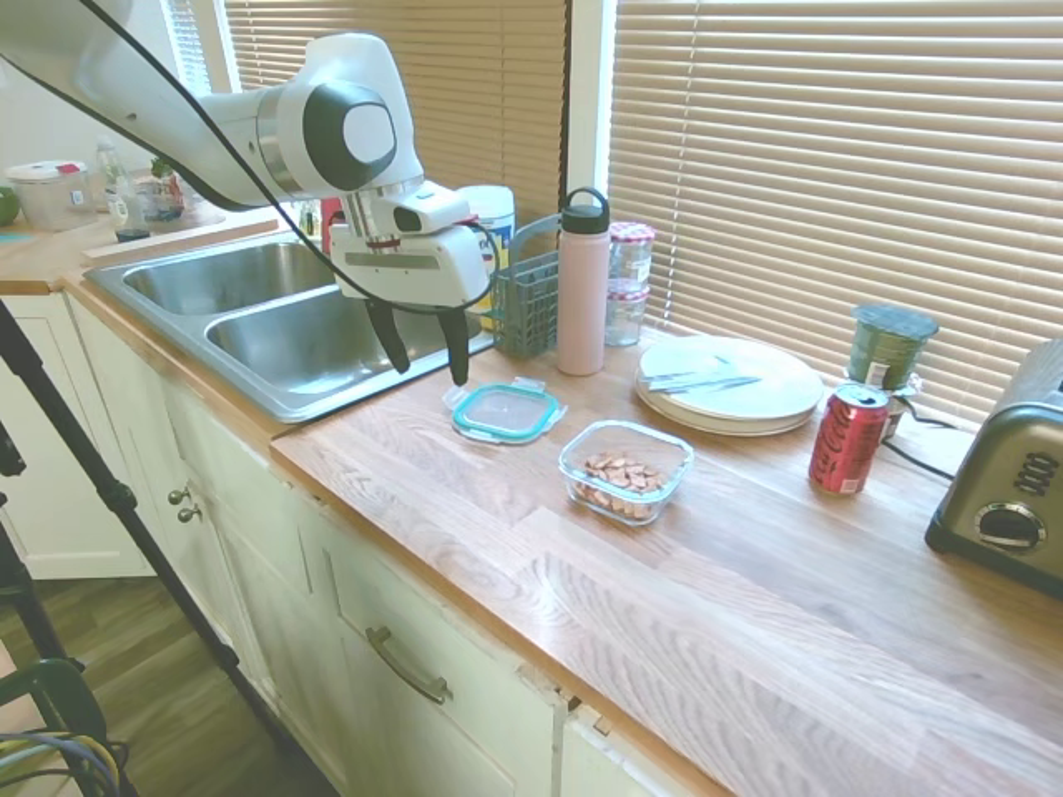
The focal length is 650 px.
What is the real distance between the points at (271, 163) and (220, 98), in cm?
8.2
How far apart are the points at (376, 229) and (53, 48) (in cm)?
30.5
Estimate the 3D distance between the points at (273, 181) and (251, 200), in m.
0.045
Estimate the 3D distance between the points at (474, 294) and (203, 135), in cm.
26.9
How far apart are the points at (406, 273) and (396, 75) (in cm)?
18.6
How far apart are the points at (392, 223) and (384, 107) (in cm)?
10.6
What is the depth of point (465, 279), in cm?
63.6
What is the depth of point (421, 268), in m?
0.663
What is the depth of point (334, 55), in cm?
55.4
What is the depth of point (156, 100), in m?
0.498
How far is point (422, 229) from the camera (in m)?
0.615
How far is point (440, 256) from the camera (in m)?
0.638
